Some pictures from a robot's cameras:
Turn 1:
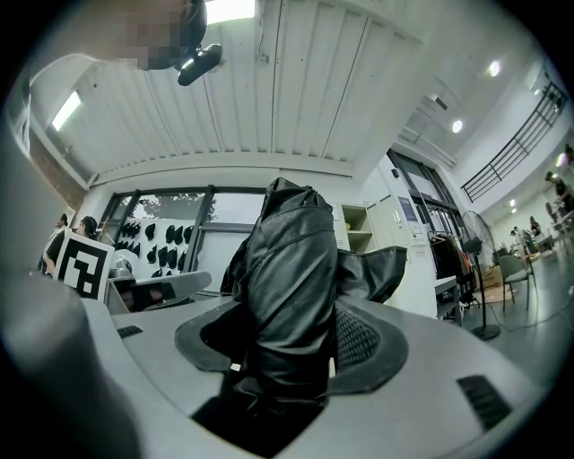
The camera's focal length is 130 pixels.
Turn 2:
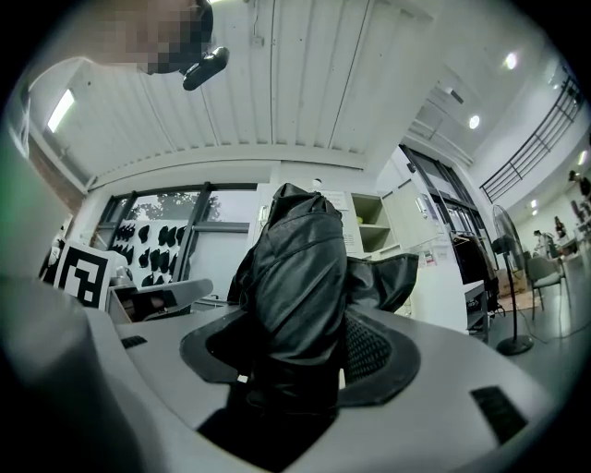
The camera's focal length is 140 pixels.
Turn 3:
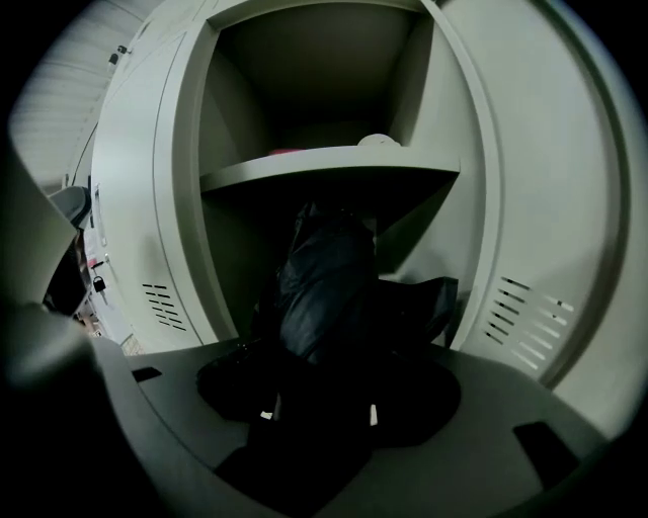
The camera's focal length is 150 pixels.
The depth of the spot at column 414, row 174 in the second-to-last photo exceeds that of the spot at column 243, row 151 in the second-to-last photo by 30 cm.
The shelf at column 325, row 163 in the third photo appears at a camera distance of 13 cm.
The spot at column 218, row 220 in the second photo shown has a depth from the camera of 158 cm.
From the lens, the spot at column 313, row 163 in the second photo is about 167 cm away.
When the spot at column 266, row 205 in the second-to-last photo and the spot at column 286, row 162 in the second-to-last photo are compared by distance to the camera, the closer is the spot at column 266, row 205 in the second-to-last photo.
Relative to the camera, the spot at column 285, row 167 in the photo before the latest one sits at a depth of 160 cm.
